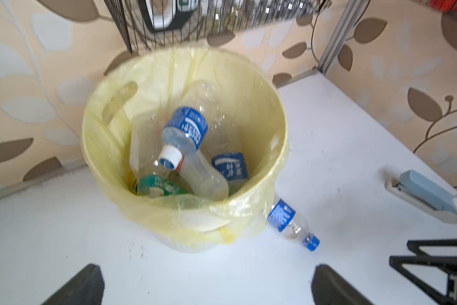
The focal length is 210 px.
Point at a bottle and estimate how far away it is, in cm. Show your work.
Position in the image: (292, 227)
Endpoints: (284, 236), (301, 214)
Size in pixels = √((301 - 284)² + (236 - 214)²) = 28 px
Real size ≈ 5.6 cm
Depth = focal length · real size / size in pixels = 210 · 5.6 / 28 = 42.0 cm
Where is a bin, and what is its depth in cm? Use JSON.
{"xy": [192, 222], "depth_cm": 22.4}
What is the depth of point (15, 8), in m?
0.33
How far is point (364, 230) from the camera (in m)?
0.49
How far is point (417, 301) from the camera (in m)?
0.42
